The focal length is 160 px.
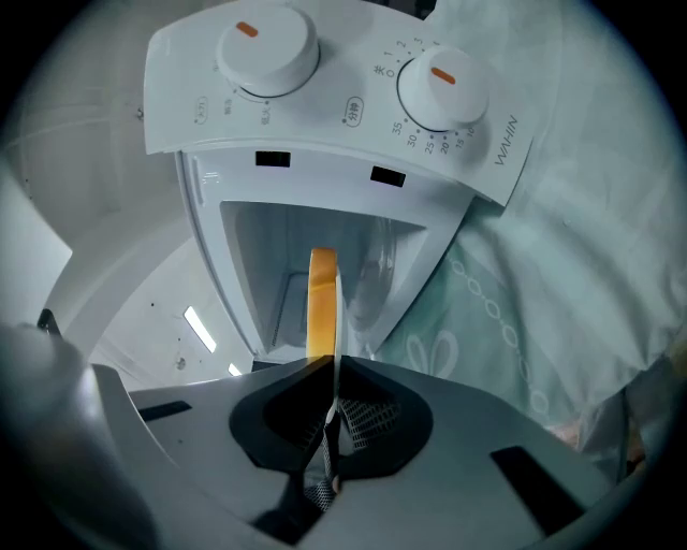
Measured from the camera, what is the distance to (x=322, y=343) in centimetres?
10.3

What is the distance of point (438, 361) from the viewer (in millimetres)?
132

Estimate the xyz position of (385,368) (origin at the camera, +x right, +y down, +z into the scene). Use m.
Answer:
(0.025, 0.052, 0.083)

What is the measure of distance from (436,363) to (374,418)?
0.325ft

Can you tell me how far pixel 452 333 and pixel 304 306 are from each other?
29.6cm

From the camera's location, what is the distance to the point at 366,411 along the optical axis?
0.244ft

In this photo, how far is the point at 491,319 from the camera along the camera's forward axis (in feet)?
0.298

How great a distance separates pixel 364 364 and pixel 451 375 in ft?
0.320

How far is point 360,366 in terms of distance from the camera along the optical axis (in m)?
0.086

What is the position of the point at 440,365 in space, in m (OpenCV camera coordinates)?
(0.093, 0.084, 0.129)

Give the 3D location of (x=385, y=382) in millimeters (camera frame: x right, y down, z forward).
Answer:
(21, 50, 68)

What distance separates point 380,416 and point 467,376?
0.099 m

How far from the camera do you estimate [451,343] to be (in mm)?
122

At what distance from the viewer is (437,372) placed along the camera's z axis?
131 mm

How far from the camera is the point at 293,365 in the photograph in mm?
83

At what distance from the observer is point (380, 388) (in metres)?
0.065
